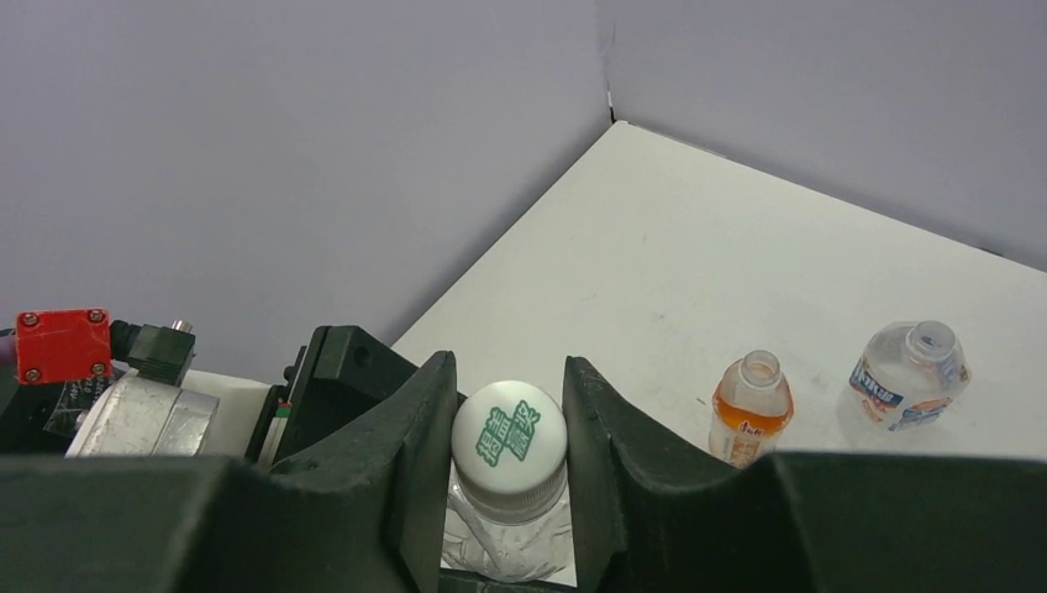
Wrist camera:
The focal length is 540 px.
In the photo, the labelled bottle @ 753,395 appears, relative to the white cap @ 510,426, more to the right.
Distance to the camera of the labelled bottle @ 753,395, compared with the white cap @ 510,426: farther.
